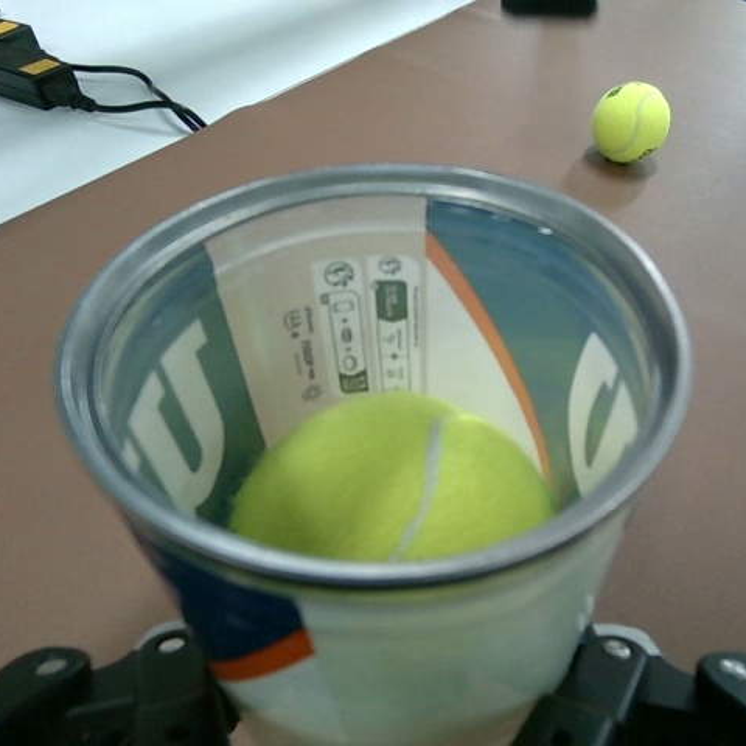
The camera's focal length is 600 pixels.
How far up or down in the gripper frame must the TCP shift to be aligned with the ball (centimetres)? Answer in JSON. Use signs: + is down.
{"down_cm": -4}
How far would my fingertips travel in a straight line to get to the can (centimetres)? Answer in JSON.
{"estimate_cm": 9}
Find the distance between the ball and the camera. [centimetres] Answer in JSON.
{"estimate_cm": 15}
